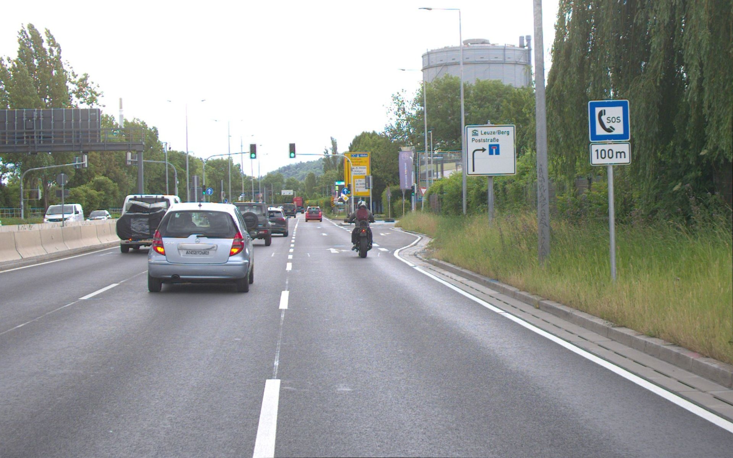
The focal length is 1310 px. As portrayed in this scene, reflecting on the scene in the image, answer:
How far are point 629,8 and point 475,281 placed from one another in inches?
254

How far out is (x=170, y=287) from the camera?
22.1 meters

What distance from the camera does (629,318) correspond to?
15640 millimetres

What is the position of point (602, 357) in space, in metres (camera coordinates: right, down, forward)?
(2.42, 1.34, 13.27)

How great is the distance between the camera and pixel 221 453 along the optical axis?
815 centimetres

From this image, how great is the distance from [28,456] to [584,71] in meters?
21.9

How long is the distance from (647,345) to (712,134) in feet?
41.5

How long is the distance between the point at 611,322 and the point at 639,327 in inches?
44.7

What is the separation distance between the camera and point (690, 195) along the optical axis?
2580 cm

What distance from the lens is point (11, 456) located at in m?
8.08

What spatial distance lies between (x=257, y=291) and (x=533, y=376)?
10.9 metres

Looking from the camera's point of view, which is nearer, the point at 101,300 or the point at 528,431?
the point at 528,431

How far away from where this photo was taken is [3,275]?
88.6 ft

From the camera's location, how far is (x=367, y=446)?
27.7 ft

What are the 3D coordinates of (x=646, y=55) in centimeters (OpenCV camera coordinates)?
(578, -343, 2680)

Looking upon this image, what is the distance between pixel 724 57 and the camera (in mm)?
23556

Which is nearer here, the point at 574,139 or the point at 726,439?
the point at 726,439

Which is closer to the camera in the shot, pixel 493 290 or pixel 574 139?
pixel 493 290

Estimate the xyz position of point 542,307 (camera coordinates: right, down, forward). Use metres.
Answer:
(2.69, 1.24, 19.76)

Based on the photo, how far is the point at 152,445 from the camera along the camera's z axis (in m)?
8.44

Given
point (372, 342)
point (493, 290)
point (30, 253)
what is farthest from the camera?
point (30, 253)

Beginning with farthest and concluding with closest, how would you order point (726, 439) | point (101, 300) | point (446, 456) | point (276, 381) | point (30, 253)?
1. point (30, 253)
2. point (101, 300)
3. point (276, 381)
4. point (726, 439)
5. point (446, 456)

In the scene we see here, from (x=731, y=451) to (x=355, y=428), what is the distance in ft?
8.27
